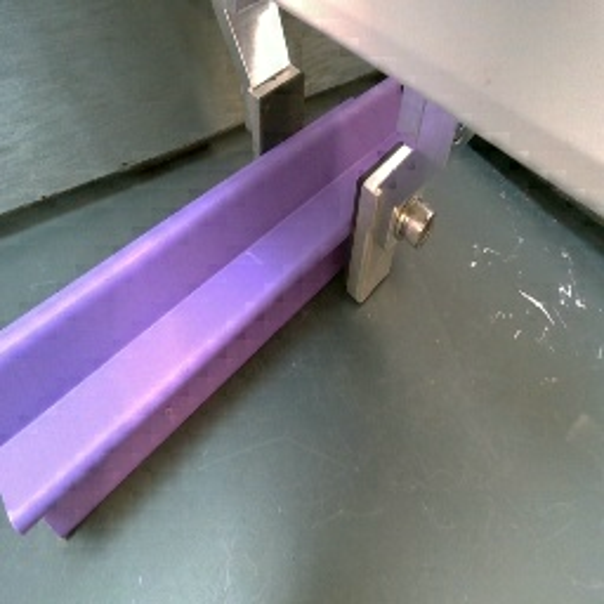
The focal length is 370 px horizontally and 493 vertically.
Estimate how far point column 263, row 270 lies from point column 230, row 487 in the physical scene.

roughly 2.0 inches

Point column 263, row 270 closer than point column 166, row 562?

no

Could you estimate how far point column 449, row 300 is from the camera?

roughly 5.5 inches

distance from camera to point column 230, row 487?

roughly 4.1 inches

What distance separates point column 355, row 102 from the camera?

roughly 5.7 inches

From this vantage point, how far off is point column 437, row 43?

roughly 2.6 inches

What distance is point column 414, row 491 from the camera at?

roughly 4.1 inches

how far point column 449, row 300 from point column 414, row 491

roughly 2.3 inches

